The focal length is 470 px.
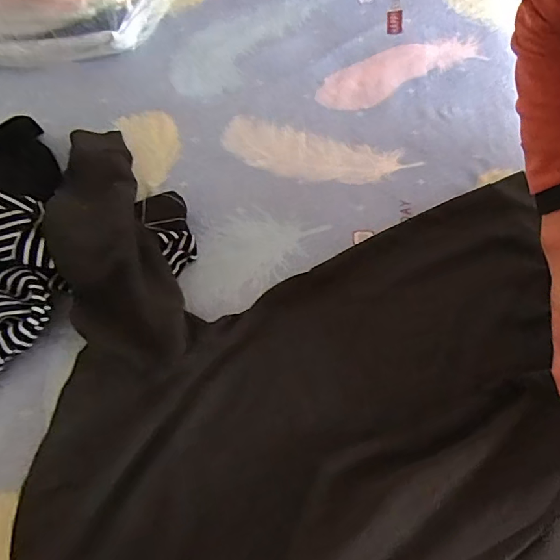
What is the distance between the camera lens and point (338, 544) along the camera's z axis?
1.428 ft

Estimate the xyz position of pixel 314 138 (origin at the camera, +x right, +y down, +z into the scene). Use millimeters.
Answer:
(58, -221, 713)

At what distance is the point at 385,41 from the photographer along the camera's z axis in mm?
797

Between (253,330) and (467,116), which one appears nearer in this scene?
(253,330)

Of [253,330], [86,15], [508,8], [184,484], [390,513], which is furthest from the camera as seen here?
[86,15]

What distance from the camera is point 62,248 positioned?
0.643m

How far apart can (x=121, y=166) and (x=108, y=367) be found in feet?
1.058

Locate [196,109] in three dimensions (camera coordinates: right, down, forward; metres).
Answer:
(-0.138, -0.301, 0.842)

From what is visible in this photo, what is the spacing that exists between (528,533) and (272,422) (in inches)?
10.27

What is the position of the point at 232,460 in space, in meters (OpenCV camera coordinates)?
(-0.041, 0.179, 0.507)

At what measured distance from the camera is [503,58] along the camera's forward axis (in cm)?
71.6

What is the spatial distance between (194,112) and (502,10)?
595mm

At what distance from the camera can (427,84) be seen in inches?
28.39

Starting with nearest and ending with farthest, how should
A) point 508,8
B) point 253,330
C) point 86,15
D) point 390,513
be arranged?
point 390,513, point 253,330, point 508,8, point 86,15

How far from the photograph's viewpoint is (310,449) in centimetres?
48.8

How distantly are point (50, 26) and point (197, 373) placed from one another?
727 mm

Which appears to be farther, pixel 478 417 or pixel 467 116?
pixel 467 116

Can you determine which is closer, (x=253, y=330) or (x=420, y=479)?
(x=420, y=479)

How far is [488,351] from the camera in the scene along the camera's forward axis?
49.3cm

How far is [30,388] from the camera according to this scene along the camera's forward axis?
0.603 metres

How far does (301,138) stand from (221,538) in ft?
1.736

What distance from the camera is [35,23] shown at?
89.3 centimetres

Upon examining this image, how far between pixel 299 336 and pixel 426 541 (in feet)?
0.781
